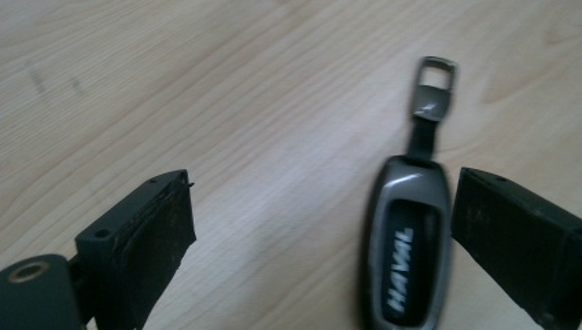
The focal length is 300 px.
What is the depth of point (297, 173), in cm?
16.1
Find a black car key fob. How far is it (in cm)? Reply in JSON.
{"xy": [409, 239], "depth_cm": 13.6}
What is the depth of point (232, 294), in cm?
14.6
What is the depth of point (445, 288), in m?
0.129
